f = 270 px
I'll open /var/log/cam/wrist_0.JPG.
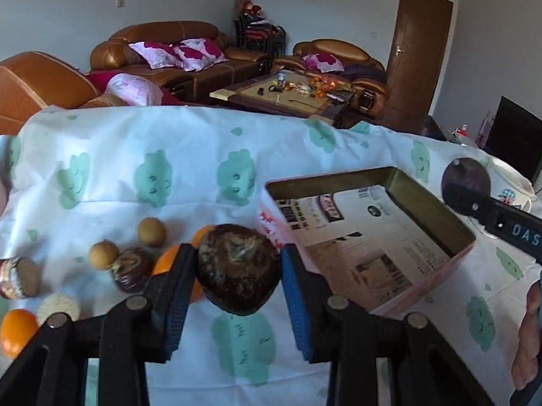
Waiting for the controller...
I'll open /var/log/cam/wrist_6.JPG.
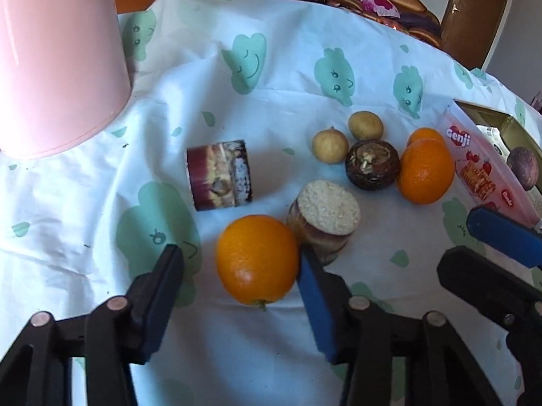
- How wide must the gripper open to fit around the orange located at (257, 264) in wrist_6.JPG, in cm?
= 3.4
